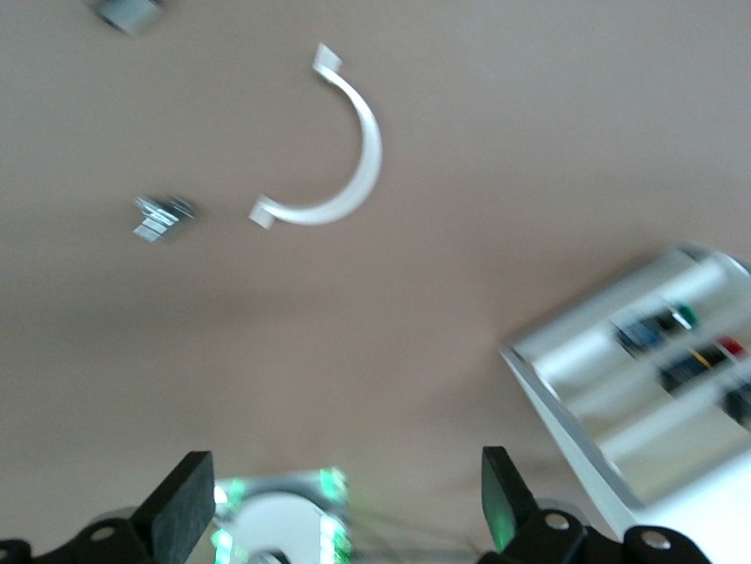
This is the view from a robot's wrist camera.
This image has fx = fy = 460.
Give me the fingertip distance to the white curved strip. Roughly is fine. roughly 39 centimeters
